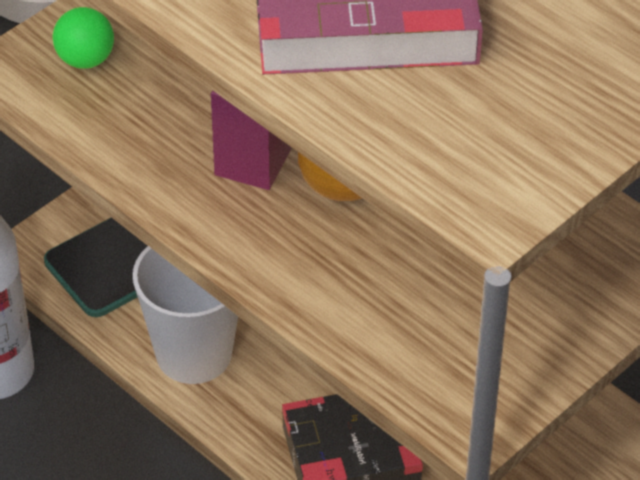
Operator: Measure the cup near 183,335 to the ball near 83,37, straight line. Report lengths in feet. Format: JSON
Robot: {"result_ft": 0.7}
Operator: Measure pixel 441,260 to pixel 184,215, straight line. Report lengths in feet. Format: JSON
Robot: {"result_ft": 0.6}
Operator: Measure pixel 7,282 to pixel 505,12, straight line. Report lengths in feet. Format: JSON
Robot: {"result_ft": 1.4}
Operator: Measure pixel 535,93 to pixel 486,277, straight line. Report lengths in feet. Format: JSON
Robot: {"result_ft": 0.5}
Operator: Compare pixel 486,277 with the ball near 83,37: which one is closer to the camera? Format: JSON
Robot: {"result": "pixel 486,277"}
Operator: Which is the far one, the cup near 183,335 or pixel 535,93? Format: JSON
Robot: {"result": "cup near 183,335"}
